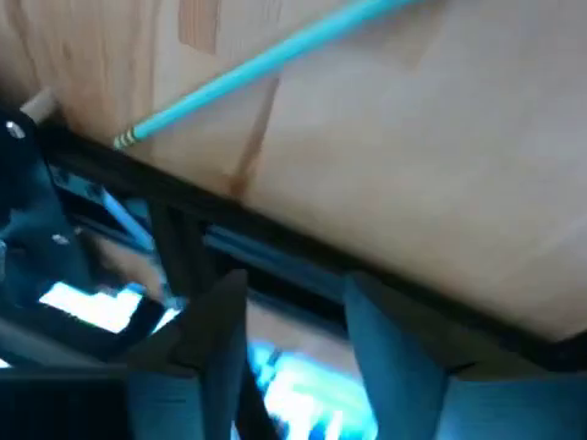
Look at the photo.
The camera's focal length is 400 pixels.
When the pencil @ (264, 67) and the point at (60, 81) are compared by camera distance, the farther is the point at (60, 81).
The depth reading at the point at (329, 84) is 0.154 meters.
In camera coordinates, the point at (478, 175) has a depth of 0.164 meters.
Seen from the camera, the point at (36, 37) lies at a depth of 0.179 meters.
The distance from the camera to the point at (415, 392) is 0.071 meters.
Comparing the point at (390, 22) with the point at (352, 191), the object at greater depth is the point at (352, 191).
